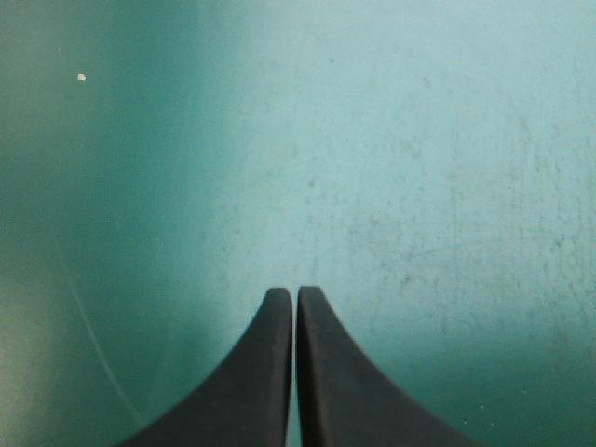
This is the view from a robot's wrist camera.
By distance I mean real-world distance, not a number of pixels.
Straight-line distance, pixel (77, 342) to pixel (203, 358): 6 cm.
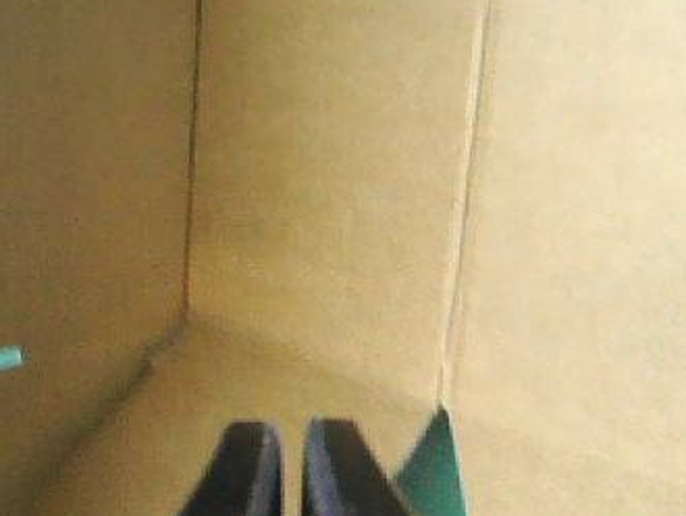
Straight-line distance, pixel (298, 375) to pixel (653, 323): 11 cm.
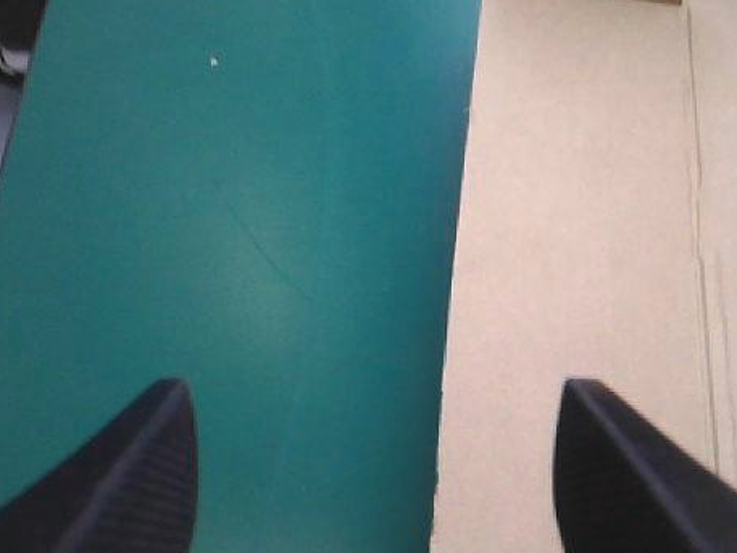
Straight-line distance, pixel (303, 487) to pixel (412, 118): 19 cm.
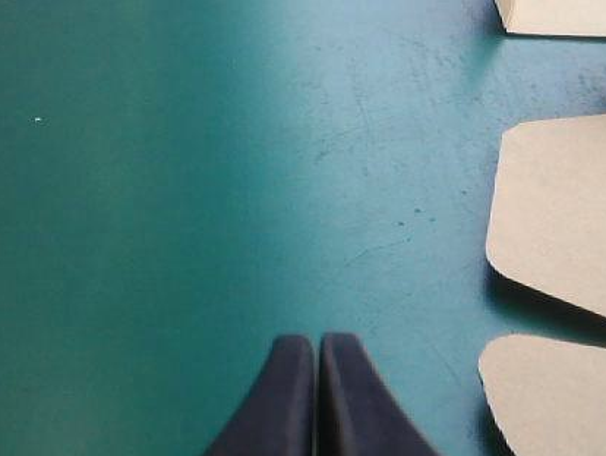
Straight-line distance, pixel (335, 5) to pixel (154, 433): 39 cm.
